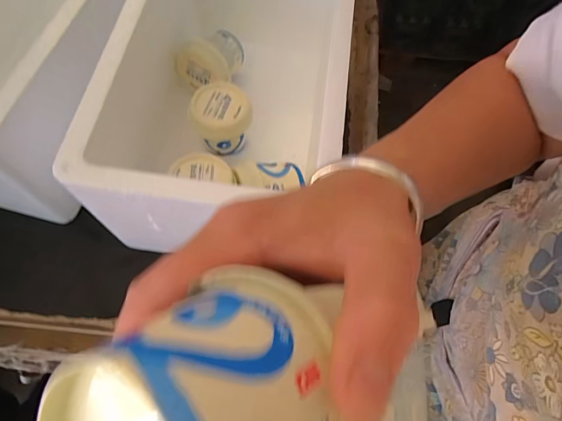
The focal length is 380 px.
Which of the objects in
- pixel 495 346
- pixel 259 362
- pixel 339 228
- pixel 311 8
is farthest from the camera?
pixel 311 8

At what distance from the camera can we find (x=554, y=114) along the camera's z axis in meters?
0.233

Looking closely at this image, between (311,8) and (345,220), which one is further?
(311,8)

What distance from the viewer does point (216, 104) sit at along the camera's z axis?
1.389 feet

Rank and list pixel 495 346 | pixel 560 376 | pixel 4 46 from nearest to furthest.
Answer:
pixel 560 376, pixel 495 346, pixel 4 46

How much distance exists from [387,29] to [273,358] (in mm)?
1510

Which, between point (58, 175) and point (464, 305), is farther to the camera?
point (464, 305)

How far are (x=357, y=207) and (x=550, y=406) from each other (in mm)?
147

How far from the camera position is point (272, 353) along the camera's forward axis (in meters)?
0.099

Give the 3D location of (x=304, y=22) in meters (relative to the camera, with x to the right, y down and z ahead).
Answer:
(0.030, -0.247, 0.503)

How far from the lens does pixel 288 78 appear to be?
0.578 metres

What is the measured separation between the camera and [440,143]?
0.743 ft

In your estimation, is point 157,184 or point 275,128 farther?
point 275,128

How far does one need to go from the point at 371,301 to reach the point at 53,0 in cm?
62.8

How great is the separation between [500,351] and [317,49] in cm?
43.8

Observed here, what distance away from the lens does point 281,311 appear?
0.113m

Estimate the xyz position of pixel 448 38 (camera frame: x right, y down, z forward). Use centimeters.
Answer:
(61.8, -63.4, 141.4)

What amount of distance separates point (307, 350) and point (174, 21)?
0.521 metres

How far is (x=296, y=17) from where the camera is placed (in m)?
0.497

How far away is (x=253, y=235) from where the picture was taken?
14.1 cm

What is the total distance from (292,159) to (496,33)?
1193 mm

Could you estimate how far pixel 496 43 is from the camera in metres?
1.427

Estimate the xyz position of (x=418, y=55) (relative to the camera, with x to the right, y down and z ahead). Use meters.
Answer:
(0.532, -0.599, 1.480)
